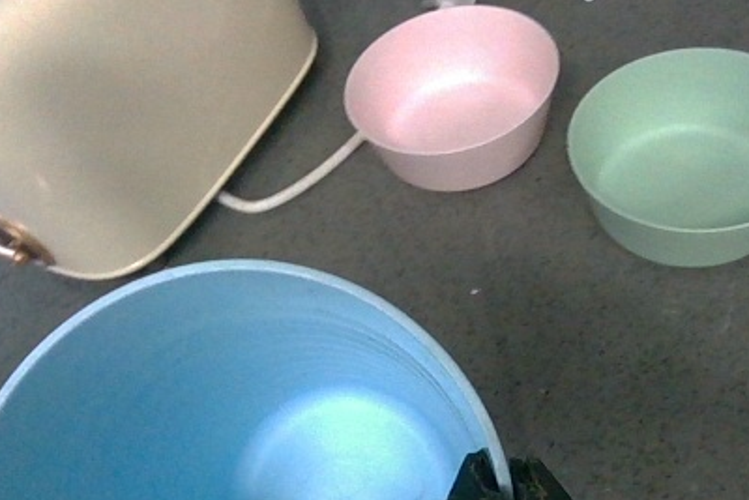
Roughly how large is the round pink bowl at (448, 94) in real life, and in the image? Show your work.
Real span: about 11.2 cm
Opposite edges: (345, 98), (549, 98)
Span in pixels = 549 - 345 = 204 px
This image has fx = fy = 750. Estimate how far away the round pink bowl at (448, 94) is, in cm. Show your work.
Depth = focal length * real span / span in pixels = 750 * 11.2 / 204 = 41.2 cm
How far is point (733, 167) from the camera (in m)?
0.377
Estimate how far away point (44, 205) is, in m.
0.366
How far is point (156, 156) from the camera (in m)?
0.390
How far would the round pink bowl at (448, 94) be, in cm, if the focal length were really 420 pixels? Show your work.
Depth = focal length * real span / span in pixels = 420 * 11.2 / 204 = 23.1 cm
